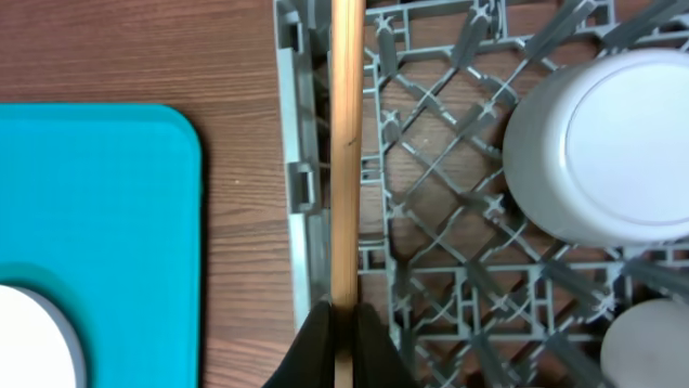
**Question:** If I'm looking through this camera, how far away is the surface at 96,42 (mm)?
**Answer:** 343 mm or so.

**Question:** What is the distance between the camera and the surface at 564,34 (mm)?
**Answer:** Approximately 241 mm.

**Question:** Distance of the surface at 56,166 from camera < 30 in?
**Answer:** yep

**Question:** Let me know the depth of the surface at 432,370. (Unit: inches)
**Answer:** The camera is 10.8 in from the surface at 432,370.

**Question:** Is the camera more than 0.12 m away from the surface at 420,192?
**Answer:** yep

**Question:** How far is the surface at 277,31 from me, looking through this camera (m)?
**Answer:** About 0.199 m.

